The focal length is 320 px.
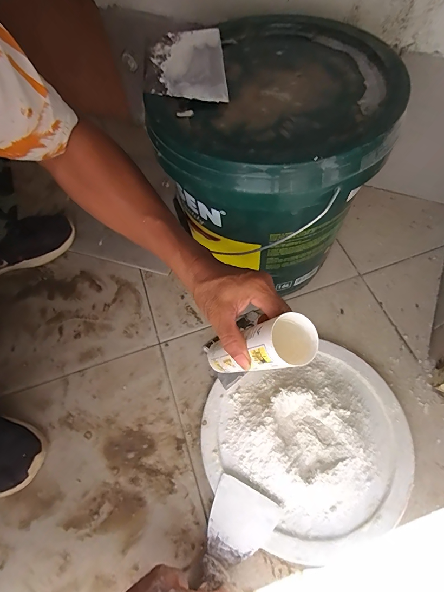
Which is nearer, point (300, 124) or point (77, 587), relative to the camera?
point (300, 124)

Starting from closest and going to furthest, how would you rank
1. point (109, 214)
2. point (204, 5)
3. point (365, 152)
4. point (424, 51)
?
point (365, 152) < point (109, 214) < point (424, 51) < point (204, 5)

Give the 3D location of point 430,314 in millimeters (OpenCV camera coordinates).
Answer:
(374, 34, 570)

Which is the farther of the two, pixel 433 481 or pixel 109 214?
pixel 433 481

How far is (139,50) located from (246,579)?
3.252ft

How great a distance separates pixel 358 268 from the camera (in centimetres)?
62.9

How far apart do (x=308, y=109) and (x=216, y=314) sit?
24.9 cm

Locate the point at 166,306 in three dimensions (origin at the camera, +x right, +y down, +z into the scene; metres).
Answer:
(-0.107, 0.020, 0.614)

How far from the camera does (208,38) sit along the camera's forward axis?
42.1 cm

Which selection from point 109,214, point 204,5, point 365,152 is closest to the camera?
point 365,152

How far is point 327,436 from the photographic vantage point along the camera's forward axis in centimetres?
45.3

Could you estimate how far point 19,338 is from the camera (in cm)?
61.3

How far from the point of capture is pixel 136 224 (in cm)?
38.0

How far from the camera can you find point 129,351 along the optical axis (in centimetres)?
57.7

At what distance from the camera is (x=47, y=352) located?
58.8cm

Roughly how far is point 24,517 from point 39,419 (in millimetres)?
135

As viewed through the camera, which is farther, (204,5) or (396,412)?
(204,5)

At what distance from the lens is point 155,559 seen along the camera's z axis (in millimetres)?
434

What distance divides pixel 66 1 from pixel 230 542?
3.509 ft

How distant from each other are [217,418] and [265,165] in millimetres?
370

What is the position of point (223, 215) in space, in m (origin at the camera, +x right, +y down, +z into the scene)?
(0.002, -0.100, 0.396)

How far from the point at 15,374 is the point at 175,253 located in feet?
1.401

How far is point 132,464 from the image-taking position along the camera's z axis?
1.597ft
